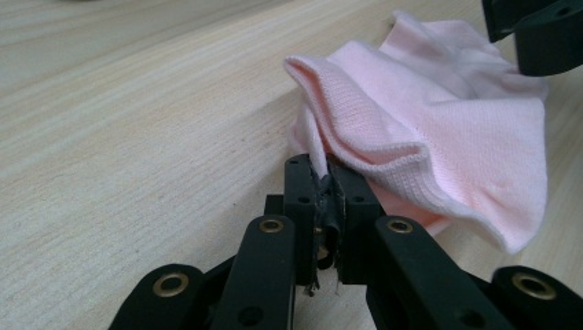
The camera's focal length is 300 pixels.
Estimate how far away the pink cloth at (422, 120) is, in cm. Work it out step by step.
Actual span ≈ 7.5 cm
Edge pixels: (304, 91), (543, 151)
Apparent span = √((543 − 304)² + (151 − 91)²) = 246 px
Depth = focal length × actual span ÷ apparent span = 300 × 7.5 ÷ 246 = 9.1 cm
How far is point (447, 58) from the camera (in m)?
0.172
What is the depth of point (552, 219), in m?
0.134
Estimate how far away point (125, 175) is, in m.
0.107
